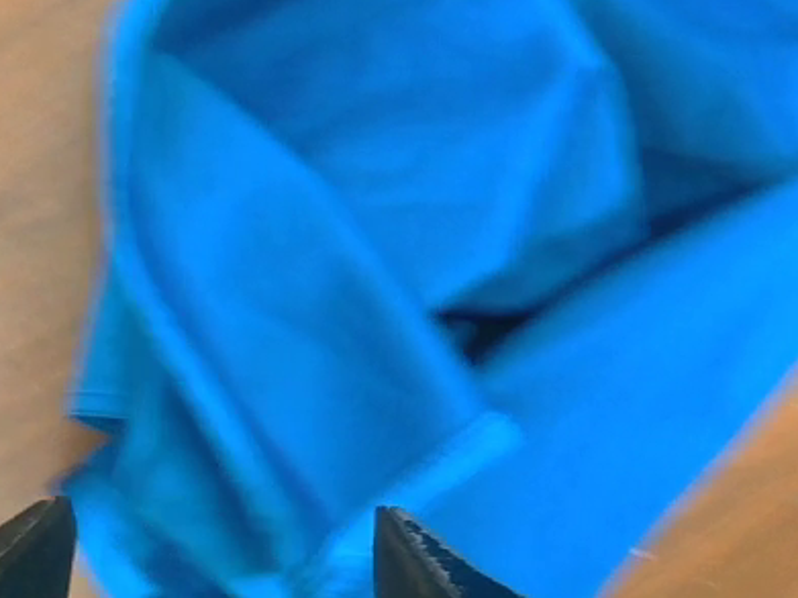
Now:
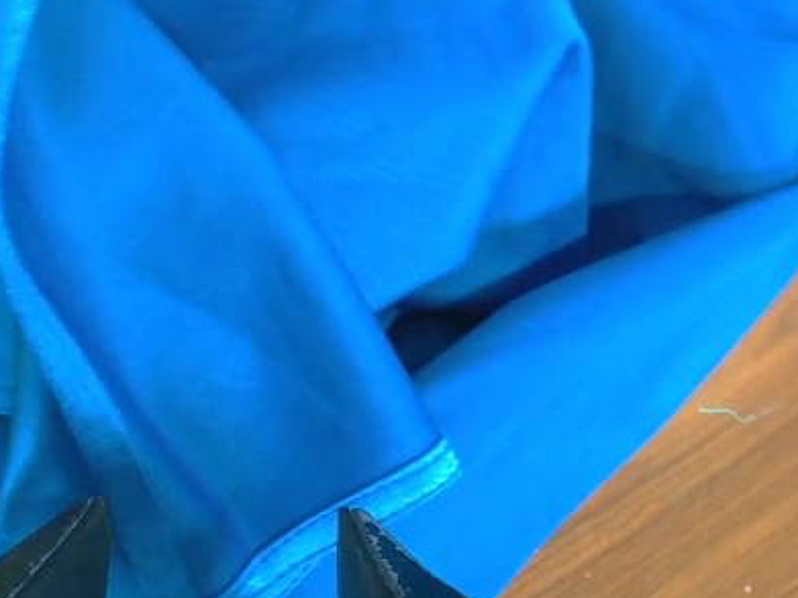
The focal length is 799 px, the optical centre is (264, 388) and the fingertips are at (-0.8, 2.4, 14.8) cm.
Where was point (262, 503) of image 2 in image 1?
[341, 478]
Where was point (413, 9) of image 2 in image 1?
[445, 60]
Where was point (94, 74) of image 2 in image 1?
[182, 142]
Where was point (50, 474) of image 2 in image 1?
[162, 459]
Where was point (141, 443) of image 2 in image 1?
[242, 430]
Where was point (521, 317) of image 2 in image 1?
[569, 308]
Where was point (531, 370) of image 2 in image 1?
[585, 355]
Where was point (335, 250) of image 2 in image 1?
[392, 263]
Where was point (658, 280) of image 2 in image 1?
[697, 264]
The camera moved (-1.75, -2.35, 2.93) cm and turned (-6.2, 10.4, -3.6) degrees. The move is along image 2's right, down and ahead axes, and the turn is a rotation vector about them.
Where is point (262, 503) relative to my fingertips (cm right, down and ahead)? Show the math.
Same point in image 1: (341, 478)
Lens distortion: small
Corrected for the turn = (341, 478) rotated by (6.2, -10.4, 3.6) degrees = (192, 391)
Disparity in y = 391 - 503 = -112 px
Pixels from centre = 391 - 388 = 3 px
Depth = (focal length * move down - pixels from centre * move ahead) / disparity = (799 * (-2.35) - 3 * 2.93) / (-112) = (-1877.65 - 8.79) / (-112) = -1886.44 / (-112) = 16.8 cm
Right of the camera = (x - centre x) * depth / focal length = (262 - 264) * 16.8 / 799 = 0.0 cm
Down from the camera = (y - centre y) * depth / focal length = (503 - 388) * 16.8 / 799 = 2.4 cm
From the fingertips = (right, down, depth) - fingertips = (0.0, 2.4, 16.8) - (-0.8, 2.4, 14.8) = (0.8, 0.0, 2.0) cm
Between the fingers? maybe
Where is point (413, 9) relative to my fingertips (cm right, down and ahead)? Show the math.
Same point in image 1: (445, 60)
Lens distortion: small
Corrected for the turn = (445, 60) rotated by (6.2, -10.4, 3.6) degrees = (326, -28)
Disparity in x = 326 - 413 = -87 px
Pixels from centre = 326 - 264 = 62 px
Depth = (focal length * move right - pixels from centre * move ahead) / disparity = (799 * (-1.75) - 62 * 2.93) / (-87) = (-1398.25 - 181.66) / (-87) = -1579.91 / (-87) = 18.2 cm
Right of the camera = (x - centre x) * depth / focal length = (413 - 264) * 18.2 / 799 = 3.4 cm
Down from the camera = (y - centre y) * depth / focal length = (9 - 388) * 18.2 / 799 = -8.6 cm
From the fingertips = (right, down, depth) - fingertips = (3.4, -8.6, 18.2) - (-0.8, 2.4, 14.8) = (4.2, -11.0, 3.4) cm
Between the fingers? no
